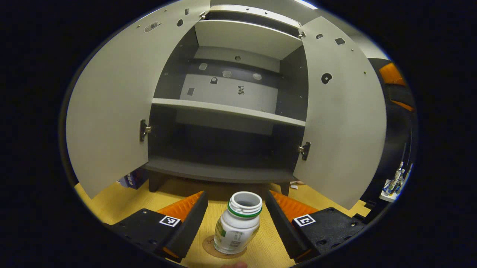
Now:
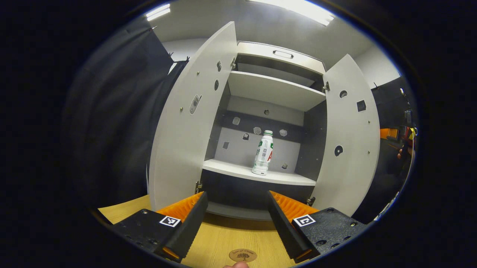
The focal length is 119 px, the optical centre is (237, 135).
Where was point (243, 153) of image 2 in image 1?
[211, 98]
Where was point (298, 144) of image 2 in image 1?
[276, 89]
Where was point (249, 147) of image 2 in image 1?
[218, 91]
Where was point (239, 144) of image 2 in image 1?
[206, 89]
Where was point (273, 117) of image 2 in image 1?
[245, 62]
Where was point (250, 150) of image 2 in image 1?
[219, 93]
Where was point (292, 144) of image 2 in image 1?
[268, 89]
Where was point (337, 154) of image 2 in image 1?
[325, 81]
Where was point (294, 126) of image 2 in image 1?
[270, 71]
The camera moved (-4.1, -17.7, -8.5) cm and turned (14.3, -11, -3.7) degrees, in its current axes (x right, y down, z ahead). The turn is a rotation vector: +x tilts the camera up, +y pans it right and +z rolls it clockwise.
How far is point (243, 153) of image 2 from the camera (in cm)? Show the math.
Same point in image 1: (211, 98)
Lens distortion: too large to triangulate
Depth ≈ 67.7 cm
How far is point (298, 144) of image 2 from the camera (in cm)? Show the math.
Same point in image 1: (276, 89)
Lens distortion: too large to triangulate
Depth ≈ 67.3 cm
